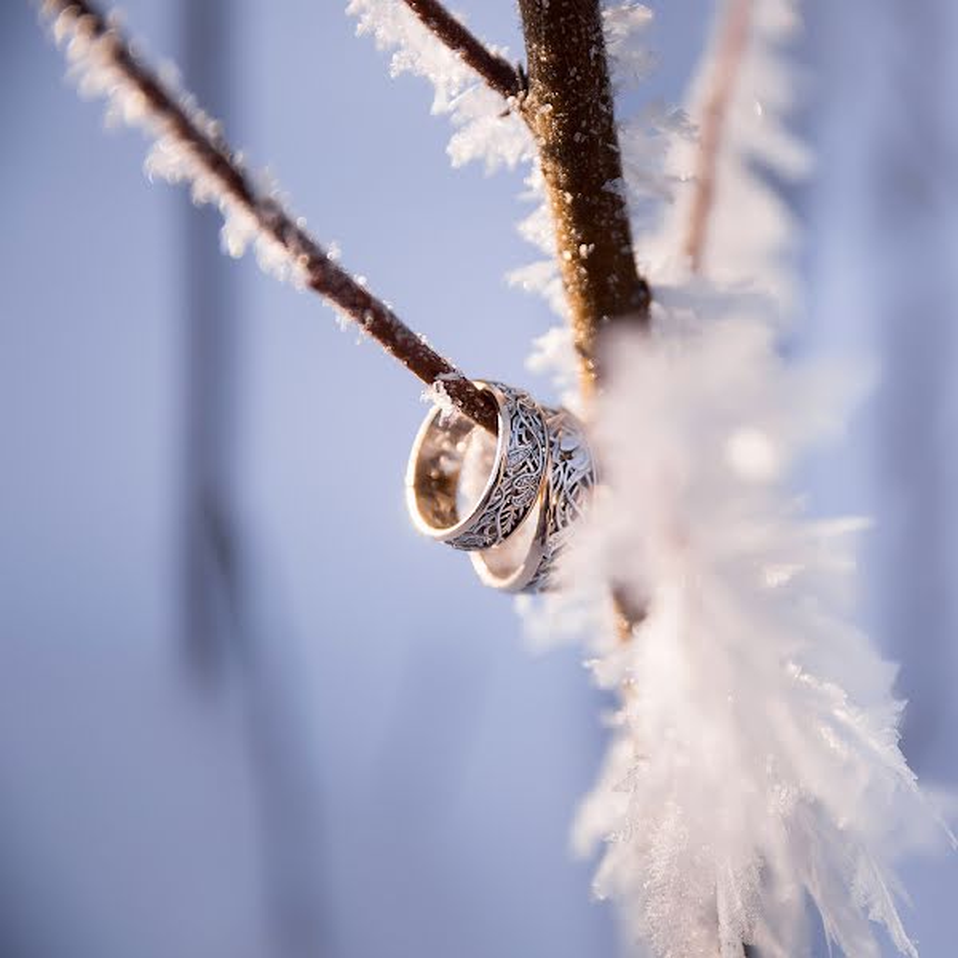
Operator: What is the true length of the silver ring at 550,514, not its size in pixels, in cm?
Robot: 2.2
